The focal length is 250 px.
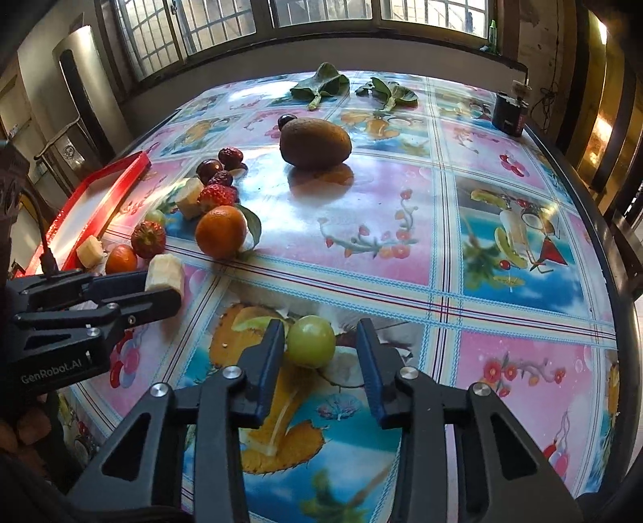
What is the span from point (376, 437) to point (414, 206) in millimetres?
154

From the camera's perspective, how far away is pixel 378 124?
26.1cm

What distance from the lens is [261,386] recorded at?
0.235 ft

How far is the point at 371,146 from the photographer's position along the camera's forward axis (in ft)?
0.750

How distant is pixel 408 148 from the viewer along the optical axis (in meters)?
0.223

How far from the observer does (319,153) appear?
19.2cm

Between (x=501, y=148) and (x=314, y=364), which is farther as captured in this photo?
(x=501, y=148)

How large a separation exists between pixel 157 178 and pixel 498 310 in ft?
1.241

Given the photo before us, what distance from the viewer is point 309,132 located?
18.3 centimetres

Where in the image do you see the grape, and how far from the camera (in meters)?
(310,341), 0.106 meters

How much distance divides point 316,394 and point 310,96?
43.1cm

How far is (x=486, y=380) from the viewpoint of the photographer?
96 mm

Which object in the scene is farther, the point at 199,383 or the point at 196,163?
the point at 196,163

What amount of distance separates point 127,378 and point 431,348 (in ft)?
0.614

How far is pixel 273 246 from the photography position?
0.540 ft

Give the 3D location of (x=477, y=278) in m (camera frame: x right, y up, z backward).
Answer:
(0.099, -0.008, -0.131)

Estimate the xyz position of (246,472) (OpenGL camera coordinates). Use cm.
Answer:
(-3.4, -9.9, -8.4)

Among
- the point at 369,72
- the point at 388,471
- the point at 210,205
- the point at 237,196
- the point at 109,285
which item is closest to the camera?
the point at 388,471
